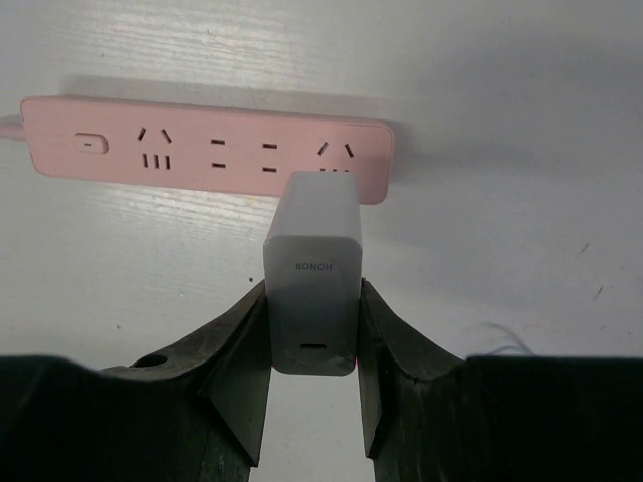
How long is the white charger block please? Measured along its longest side, the white charger block is about 80 mm.
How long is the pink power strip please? Measured along its longest side, the pink power strip is about 199 mm.
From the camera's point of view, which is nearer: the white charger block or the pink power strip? Of the white charger block and the pink power strip, the camera is closer to the white charger block.
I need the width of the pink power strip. The pink power strip is approximately 45 mm in width.
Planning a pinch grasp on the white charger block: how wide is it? Measured across, the white charger block comes to 29 mm.
